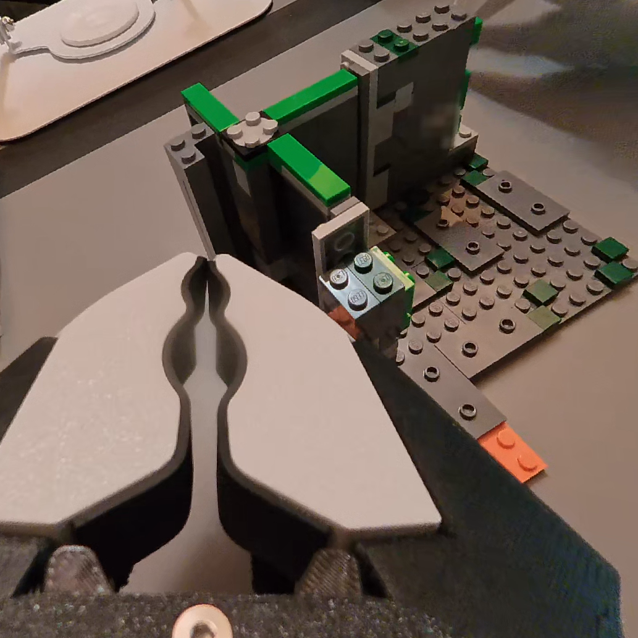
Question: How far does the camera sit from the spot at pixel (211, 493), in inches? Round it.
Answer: Depth: 7 inches.

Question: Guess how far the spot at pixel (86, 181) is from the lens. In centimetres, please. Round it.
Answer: Looks like 26 centimetres.

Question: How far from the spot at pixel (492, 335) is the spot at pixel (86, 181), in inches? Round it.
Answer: About 9 inches, straight-line.

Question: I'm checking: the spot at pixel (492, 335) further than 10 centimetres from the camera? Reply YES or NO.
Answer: YES

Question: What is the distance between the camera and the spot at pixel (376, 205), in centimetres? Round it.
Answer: That's 23 centimetres.

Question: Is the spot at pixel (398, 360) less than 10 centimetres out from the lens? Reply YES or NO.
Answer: NO

